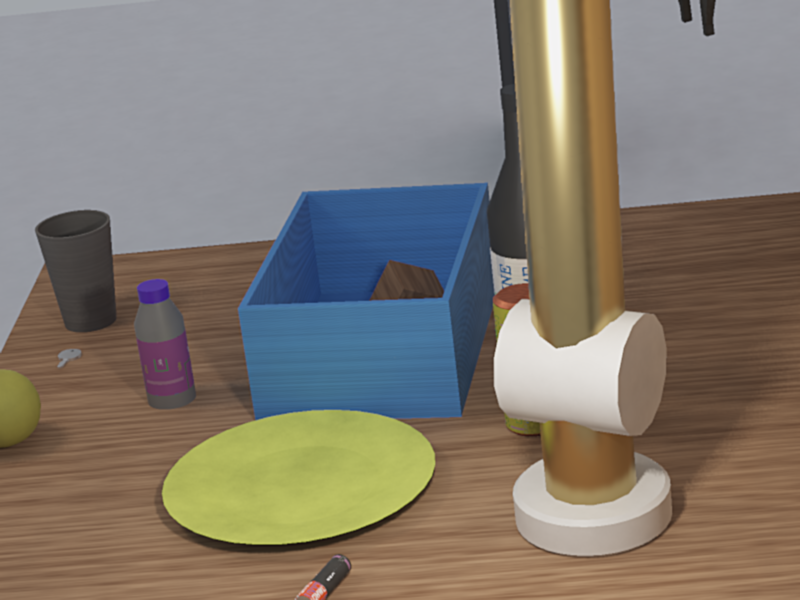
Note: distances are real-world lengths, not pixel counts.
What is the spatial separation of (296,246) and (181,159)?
2987 millimetres

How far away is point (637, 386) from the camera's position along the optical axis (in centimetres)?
166.3

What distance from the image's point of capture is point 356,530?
178.0 cm

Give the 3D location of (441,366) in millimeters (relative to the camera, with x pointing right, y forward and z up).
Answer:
(39, 1934, -62)

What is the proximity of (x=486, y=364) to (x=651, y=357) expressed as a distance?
38.8 centimetres

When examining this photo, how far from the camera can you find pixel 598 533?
168.3cm

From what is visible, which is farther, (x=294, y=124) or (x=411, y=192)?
(x=294, y=124)

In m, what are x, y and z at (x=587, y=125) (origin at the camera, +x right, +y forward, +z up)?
(0.143, 1.586, 0.133)

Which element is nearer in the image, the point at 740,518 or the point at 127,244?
the point at 740,518

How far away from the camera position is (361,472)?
186.6cm

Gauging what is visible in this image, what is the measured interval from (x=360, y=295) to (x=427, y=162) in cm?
266.0

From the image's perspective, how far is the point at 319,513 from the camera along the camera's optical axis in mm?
1806

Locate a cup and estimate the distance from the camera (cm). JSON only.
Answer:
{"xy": [80, 267], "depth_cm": 219.6}

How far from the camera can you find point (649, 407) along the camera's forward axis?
1.690 metres

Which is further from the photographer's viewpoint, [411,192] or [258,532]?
[411,192]

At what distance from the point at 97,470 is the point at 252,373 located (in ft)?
0.562

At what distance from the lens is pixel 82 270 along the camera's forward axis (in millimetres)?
2199

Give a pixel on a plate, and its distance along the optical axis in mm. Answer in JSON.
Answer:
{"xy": [298, 477], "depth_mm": 1871}

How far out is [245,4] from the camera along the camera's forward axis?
6.351 metres
